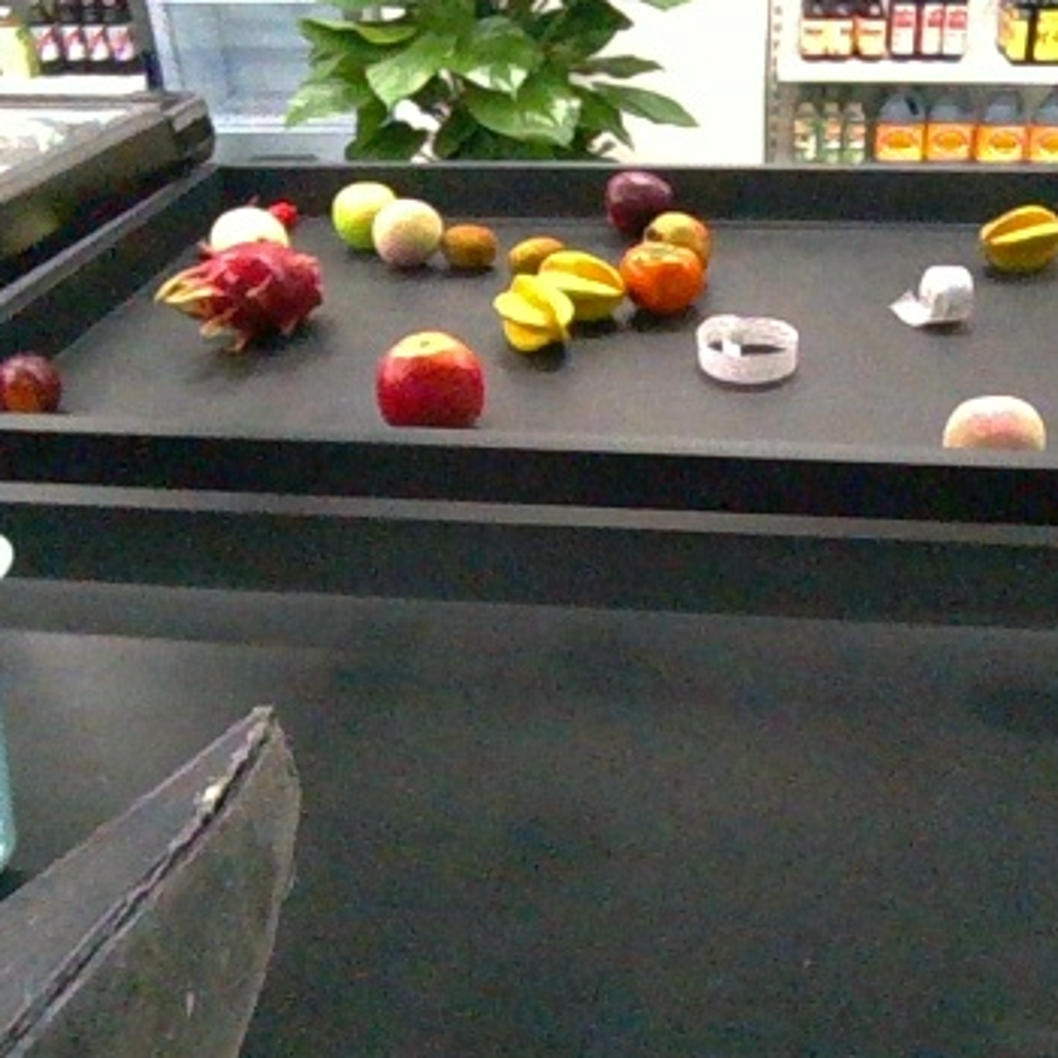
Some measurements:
Input: From the camera's view, which side of the apple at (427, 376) faces away from the dragon fruit at (252, 288), left or right, so a sideways reach there won't hit the dragon fruit at (252, 288)?
a) right
b) left
Output: a
Input: To touch the dragon fruit at (252, 288) and then the apple, should the gripper travel to the left or right?
a) left
b) right
Output: b
